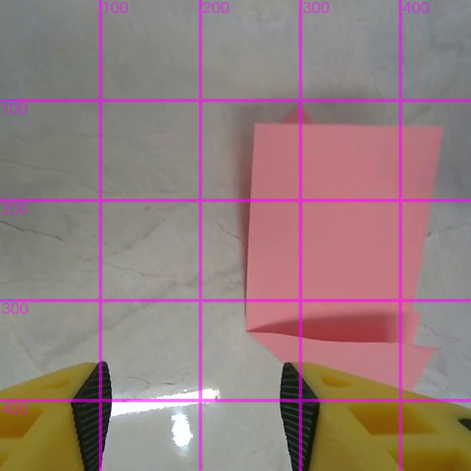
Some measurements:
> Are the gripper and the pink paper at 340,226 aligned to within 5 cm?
no
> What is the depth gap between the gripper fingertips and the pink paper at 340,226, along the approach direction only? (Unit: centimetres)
12.0 cm
